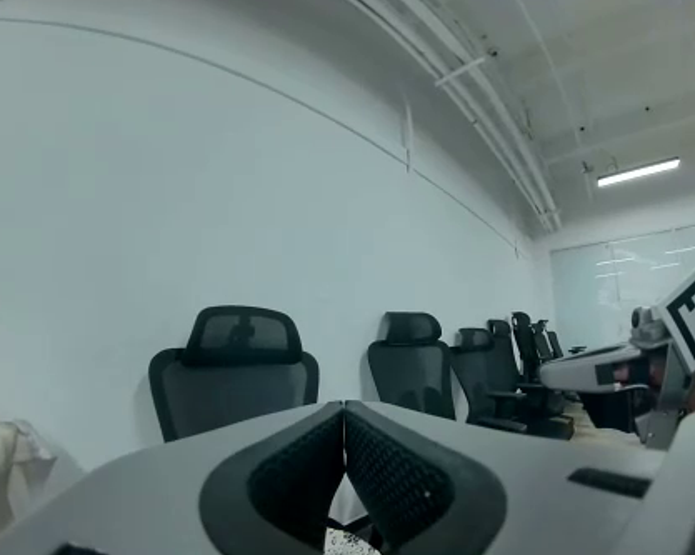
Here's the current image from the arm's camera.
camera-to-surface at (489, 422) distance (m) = 1.02
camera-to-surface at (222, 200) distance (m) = 0.82
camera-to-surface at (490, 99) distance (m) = 1.55
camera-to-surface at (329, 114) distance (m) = 1.21
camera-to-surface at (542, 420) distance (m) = 1.47
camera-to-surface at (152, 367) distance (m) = 0.55
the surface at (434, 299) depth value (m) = 1.56
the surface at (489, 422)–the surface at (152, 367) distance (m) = 1.36
